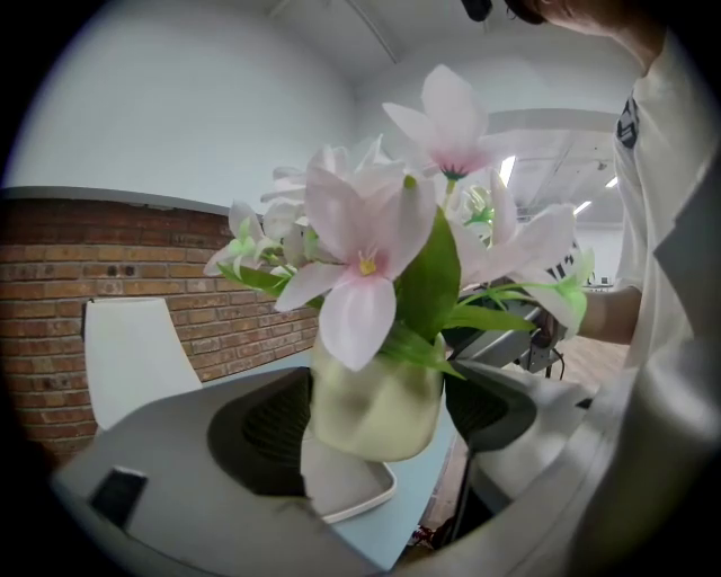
Q1. For this image, determine the depth of the spot at pixel (436, 394).
A1. 8.7 centimetres

Q2. For this image, determine the depth of the spot at pixel (220, 333).
A2. 53.6 centimetres

Q3. For this image, determine the depth of the spot at pixel (238, 375).
A3. 55.3 centimetres

Q4. For this image, determine the depth of the spot at pixel (222, 300).
A4. 55.2 centimetres

Q5. For this image, determine the depth of the spot at pixel (248, 275).
A5. 10.9 centimetres

Q6. For this image, determine the depth of the spot at pixel (386, 433).
A6. 7.9 centimetres

Q7. How far does the camera sit from the spot at pixel (335, 320)?
A7. 7.7 centimetres

